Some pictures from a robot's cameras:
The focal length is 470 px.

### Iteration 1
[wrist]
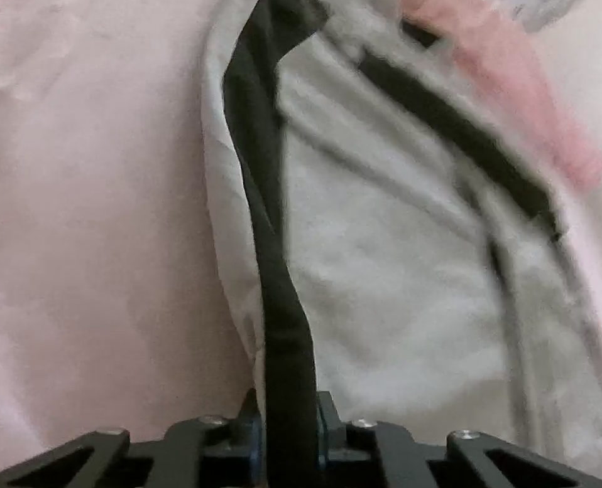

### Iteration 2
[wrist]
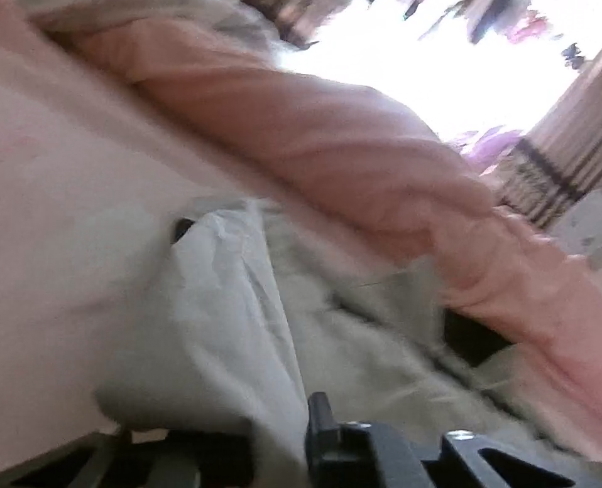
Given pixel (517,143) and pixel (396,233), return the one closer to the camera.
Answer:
Pixel (396,233)
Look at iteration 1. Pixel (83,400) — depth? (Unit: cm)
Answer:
Approximately 13.4 centimeters
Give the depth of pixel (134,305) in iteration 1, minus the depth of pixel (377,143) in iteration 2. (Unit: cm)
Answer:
-40.6 centimeters
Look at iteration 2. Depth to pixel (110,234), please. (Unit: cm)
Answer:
Approximately 28.5 centimeters
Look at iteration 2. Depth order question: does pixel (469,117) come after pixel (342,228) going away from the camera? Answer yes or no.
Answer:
Yes
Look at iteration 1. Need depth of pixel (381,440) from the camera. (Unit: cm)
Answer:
Approximately 8.7 centimeters
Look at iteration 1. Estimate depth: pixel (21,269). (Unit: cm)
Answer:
Approximately 14.4 centimeters
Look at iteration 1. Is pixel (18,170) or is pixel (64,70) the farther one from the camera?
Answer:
Pixel (64,70)
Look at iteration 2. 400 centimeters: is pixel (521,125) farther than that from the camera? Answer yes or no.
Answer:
No
